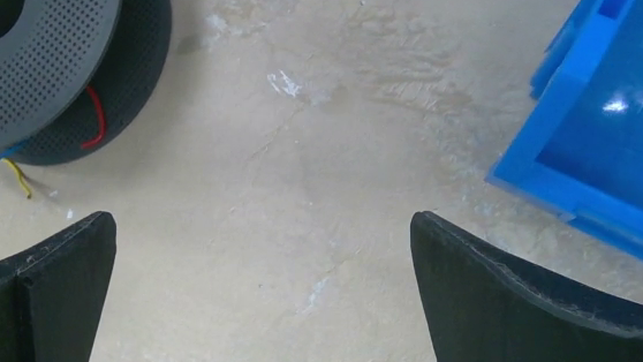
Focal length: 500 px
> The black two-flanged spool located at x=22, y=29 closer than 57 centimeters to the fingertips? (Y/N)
Y
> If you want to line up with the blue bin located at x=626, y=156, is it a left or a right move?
Right
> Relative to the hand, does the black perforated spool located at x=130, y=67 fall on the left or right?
Left
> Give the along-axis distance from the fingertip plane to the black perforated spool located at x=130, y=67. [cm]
About 20.4 centimeters
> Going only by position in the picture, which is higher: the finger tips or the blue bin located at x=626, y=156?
The blue bin located at x=626, y=156
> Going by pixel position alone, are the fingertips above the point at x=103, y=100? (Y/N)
N
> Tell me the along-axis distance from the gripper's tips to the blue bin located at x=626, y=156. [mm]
About 94 millimeters
